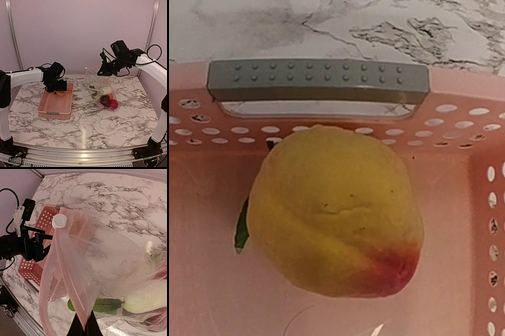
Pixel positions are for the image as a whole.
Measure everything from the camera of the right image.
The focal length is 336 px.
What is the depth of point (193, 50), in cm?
18.7
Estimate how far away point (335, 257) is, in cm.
11.8
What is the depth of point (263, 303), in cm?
17.6
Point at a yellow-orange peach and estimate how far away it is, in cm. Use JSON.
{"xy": [332, 213], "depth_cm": 11.6}
